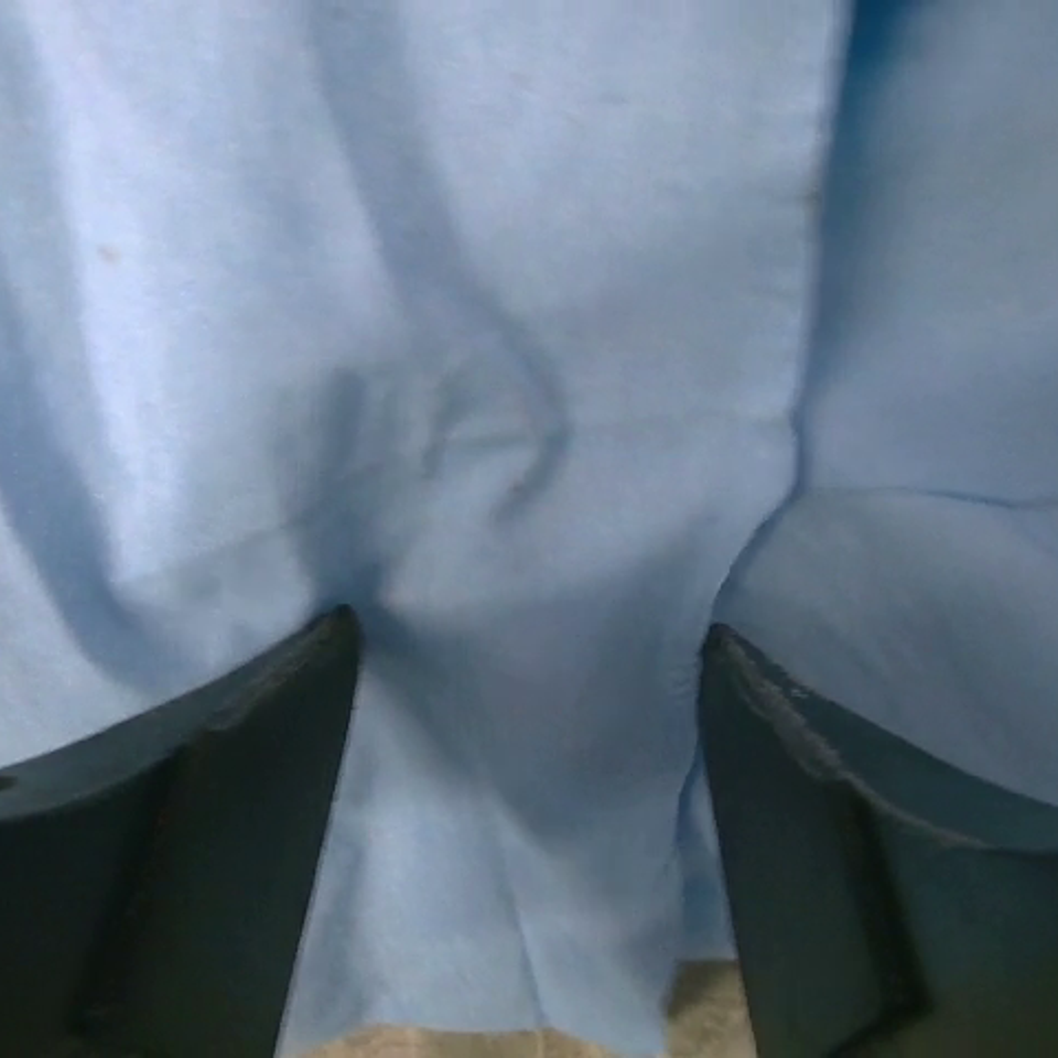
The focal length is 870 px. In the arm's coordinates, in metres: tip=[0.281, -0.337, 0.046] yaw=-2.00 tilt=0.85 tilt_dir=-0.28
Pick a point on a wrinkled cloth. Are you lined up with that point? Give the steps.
Wrinkled cloth: pixel (452, 318)
Spot straight below the gripper: (524, 637)
Error right in the image ≈ -0.005 m
Error up in the image ≈ 0.050 m
Image right, in the arm's axes = (cos(yaw), sin(yaw)) = (cos(-2.00), sin(-2.00)) = (-0.416, -0.909)
Image up, in the arm's axes = (-sin(yaw), cos(yaw)) = (0.909, -0.416)
Move = error right * image right + error up * image up = -0.005 * (-0.416, -0.909) + 0.050 * (0.909, -0.416) = (0.048, -0.016) m
Goal = tip + move = (0.281, -0.337) + (0.048, -0.016) = (0.329, -0.353) m
Distance to move = sqrt(0.048^2 + (-0.016)^2) = 0.051 m
Lined up (within 0.02 m)? 0.051 >= 0.02, so no
